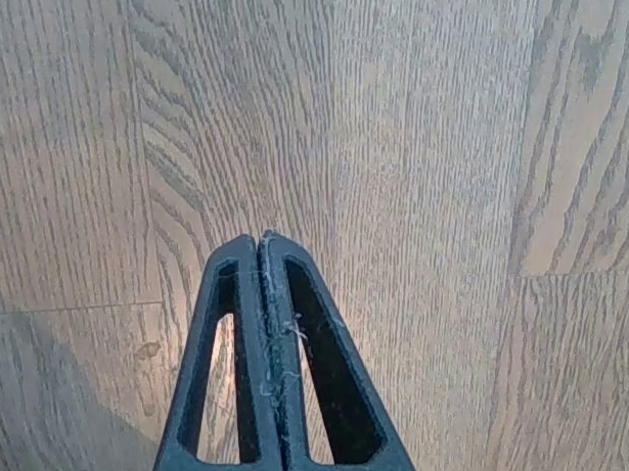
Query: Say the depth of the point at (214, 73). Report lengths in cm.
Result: That's 42.6 cm.
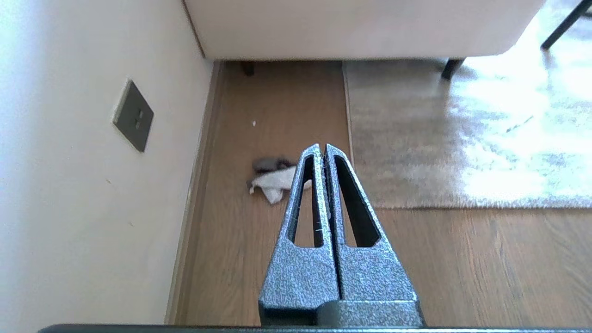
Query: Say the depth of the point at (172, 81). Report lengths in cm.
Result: That's 63.2 cm.
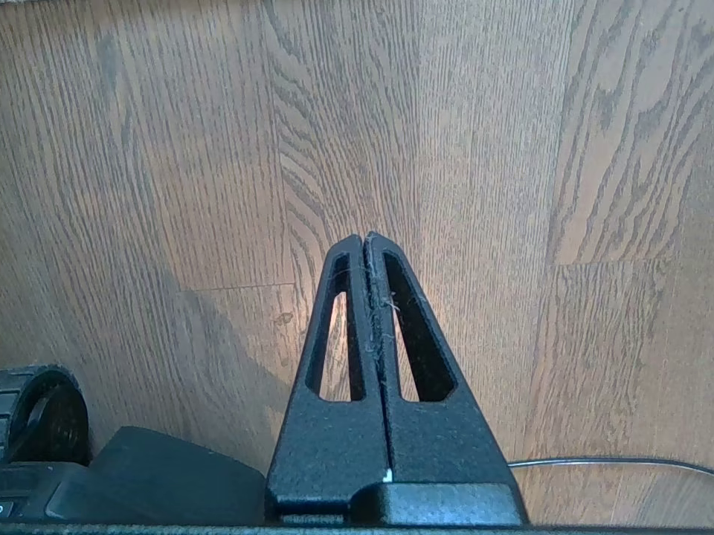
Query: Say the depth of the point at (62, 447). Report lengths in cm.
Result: That's 47.4 cm.
